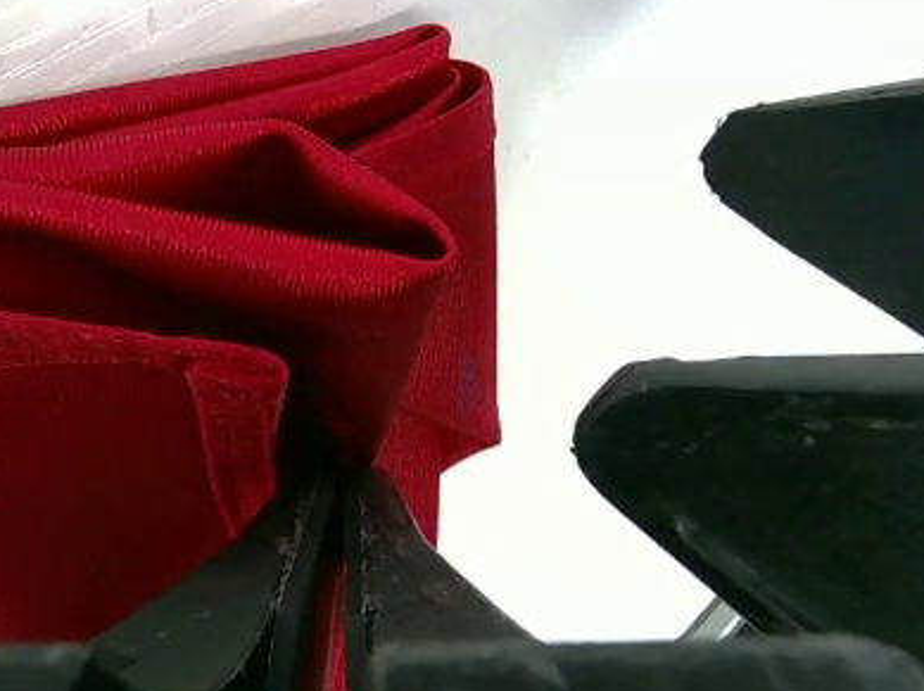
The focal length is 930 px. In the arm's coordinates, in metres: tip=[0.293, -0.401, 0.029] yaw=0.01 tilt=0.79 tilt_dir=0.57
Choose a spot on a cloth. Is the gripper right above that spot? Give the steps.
Cloth: at (103, 302)
Where the gripper would land: (278, 434)
Offset right in the picture ≈ -0.036 m
Offset up in the picture ≈ 0.042 m
Picture right, in the arm's axes = (cos(yaw), sin(yaw)) = (cos(0.01), sin(0.01)) = (1.000, 0.010)
Picture up, in the arm's axes = (-sin(yaw), cos(yaw)) = (-0.010, 1.000)
Move = offset right × picture right + offset up × picture up = -0.036 × (1.000, 0.010) + 0.042 × (-0.010, 1.000) = (-0.036, 0.042) m
Goal = tip + move = (0.293, -0.401) + (-0.036, 0.042) = (0.257, -0.359) m
Length of the move = √((-0.036)² + 0.042²) = 0.055 m
Lined up (within 0.02 m)? 0.055 ≥ 0.02, so no
